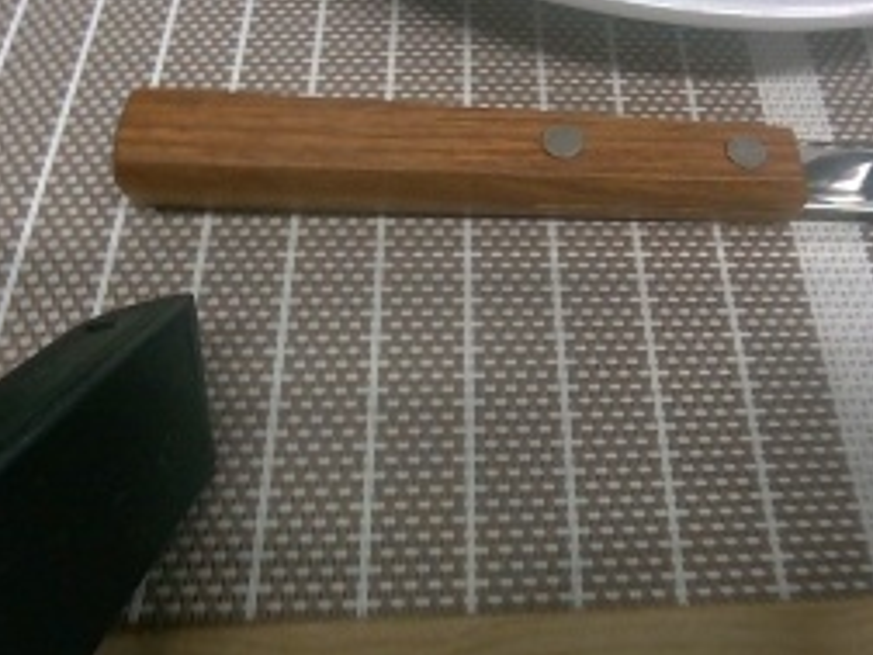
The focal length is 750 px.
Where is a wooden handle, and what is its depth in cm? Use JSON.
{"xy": [216, 150], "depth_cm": 10.4}
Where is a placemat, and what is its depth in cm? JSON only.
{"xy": [559, 414], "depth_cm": 10.1}
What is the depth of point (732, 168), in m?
0.110
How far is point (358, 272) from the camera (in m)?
0.109
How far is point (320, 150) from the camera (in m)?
0.105
